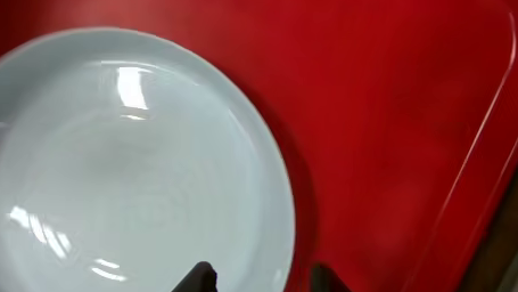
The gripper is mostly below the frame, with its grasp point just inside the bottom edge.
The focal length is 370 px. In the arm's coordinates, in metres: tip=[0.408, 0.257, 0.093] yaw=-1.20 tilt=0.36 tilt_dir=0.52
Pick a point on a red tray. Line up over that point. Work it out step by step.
Red tray: pixel (385, 40)
Where the gripper would land: (272, 199)
Gap right in the image: about 0.055 m
Gap up in the image: about 0.080 m
Image right, in the arm's axes = (cos(yaw), sin(yaw)) = (cos(-1.20), sin(-1.20)) = (0.362, -0.932)
Image up, in the arm's axes = (-sin(yaw), cos(yaw)) = (0.932, 0.362)
Move = gap right * image right + gap up * image up = 0.055 * (0.362, -0.932) + 0.080 * (0.932, 0.362) = (0.094, -0.022) m
Goal = tip + move = (0.408, 0.257) + (0.094, -0.022) = (0.502, 0.235) m
Length of the move = sqrt(0.094^2 + (-0.022)^2) = 0.097 m
Lined up before the move (within 0.02 m)? 0.097 >= 0.02, so no
